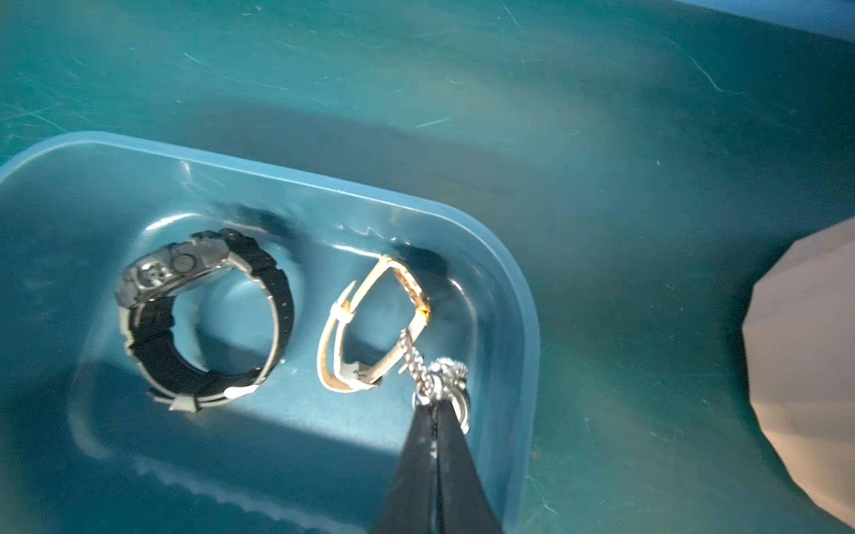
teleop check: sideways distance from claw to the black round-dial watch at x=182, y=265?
Left 0.110m
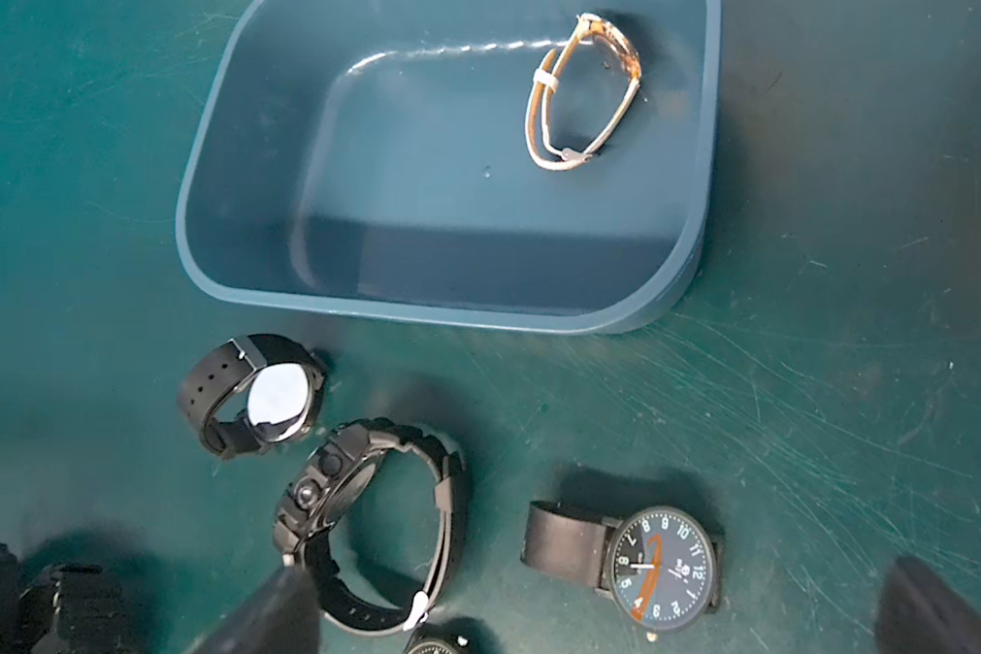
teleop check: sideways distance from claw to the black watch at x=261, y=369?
Left 0.142m
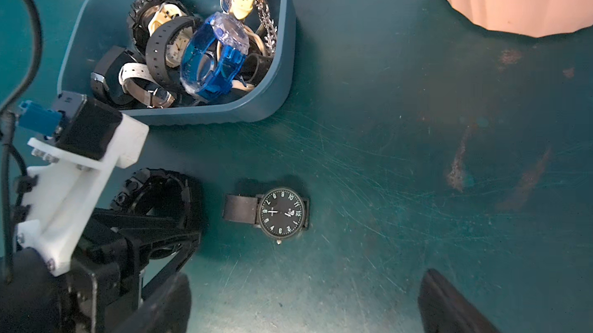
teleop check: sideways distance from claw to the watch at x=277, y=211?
Left 0.018m
